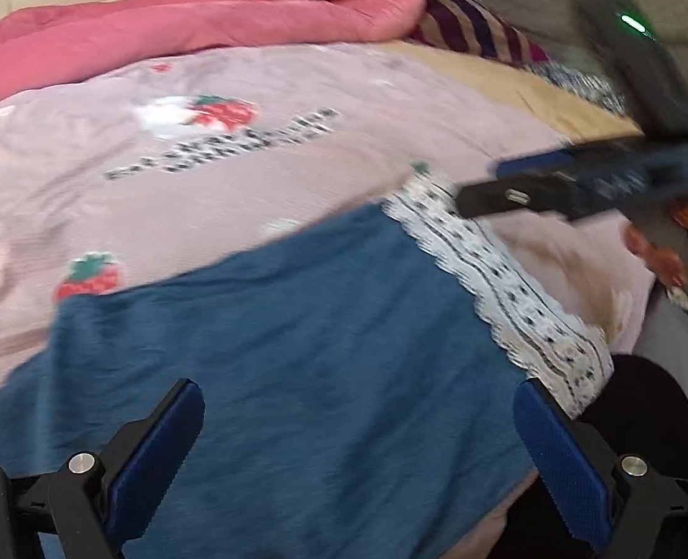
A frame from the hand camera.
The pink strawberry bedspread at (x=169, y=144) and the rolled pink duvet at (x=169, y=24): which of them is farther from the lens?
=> the rolled pink duvet
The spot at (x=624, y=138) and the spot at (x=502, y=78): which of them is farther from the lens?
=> the spot at (x=502, y=78)
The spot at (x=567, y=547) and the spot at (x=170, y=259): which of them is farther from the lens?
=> the spot at (x=170, y=259)
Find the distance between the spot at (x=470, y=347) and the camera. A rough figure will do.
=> approx. 21 cm
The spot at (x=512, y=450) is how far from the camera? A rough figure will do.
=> approx. 18 cm
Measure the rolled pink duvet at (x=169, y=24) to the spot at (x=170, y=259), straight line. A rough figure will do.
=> approx. 58 cm
